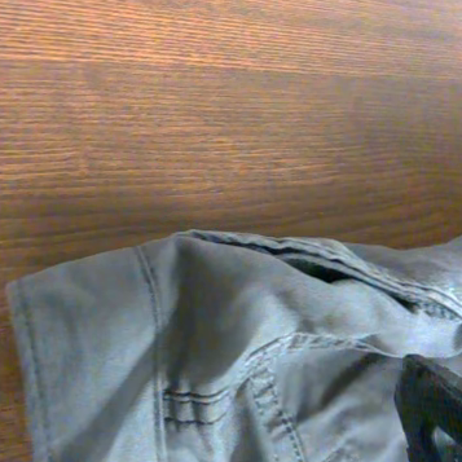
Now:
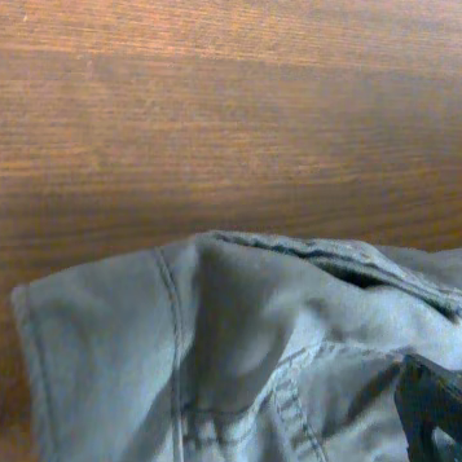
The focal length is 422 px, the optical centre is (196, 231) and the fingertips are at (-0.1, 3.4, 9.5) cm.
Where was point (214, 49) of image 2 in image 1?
[198, 57]
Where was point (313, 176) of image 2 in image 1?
[293, 178]
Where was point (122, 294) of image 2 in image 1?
[106, 287]
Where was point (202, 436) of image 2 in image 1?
[181, 419]
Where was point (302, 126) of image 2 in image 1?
[282, 130]
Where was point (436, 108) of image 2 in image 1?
[413, 111]
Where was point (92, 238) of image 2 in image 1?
[82, 237]
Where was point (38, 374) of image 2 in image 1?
[29, 361]
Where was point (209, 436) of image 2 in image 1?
[187, 419]
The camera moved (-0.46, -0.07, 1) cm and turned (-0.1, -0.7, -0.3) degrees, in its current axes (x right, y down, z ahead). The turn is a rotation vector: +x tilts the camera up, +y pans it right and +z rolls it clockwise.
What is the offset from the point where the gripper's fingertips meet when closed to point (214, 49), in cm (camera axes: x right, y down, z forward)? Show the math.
In image 1: (198, 57)
Lens distortion: small
Corrected for the turn = (198, 57) rotated by (0.1, 0.7, 0.3) degrees = (204, 56)
Shift in x = 204 − 214 = -10 px
Pixels from centre = 204 − 196 = 8 px
Depth = (focal length × move right − pixels from centre × move ahead) ÷ shift = (422 × (-0.46) − 8 × 1) ÷ (-10) = (-194.12 − 8) ÷ (-10) = -202.12 ÷ (-10) = 20.2 cm
Right of the camera = (x − centre x) × depth ÷ focal length = (214 − 196) × 20.2 ÷ 422 = 0.9 cm
Down from the camera = (y − centre y) × depth ÷ focal length = (49 − 231) × 20.2 ÷ 422 = -8.7 cm
From the fingertips = (right, down, depth) − fingertips = (0.9, -8.7, 20.2) − (-0.1, 3.4, 9.5) = (1.0, -12.1, 10.7) cm
Between the fingers? no
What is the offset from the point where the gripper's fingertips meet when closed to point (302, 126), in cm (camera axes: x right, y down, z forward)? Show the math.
In image 1: (282, 130)
Lens distortion: small
Corrected for the turn = (282, 130) rotated by (0.1, 0.7, 0.3) degrees = (288, 129)
Shift in x = 288 − 302 = -14 px
Pixels from centre = 288 − 196 = 92 px
Depth = (focal length × move right − pixels from centre × move ahead) ÷ shift = (422 × (-0.46) − 92 × 1) ÷ (-14) = (-194.12 − 92) ÷ (-14) = -286.12 ÷ (-14) = 20.4 cm
Right of the camera = (x − centre x) × depth ÷ focal length = (302 − 196) × 20.4 ÷ 422 = 5.1 cm
Down from the camera = (y − centre y) × depth ÷ focal length = (126 − 231) × 20.4 ÷ 422 = -5.1 cm
From the fingertips = (right, down, depth) − fingertips = (5.1, -5.1, 20.4) − (-0.1, 3.4, 9.5) = (5.2, -8.5, 10.9) cm
Between the fingers? no
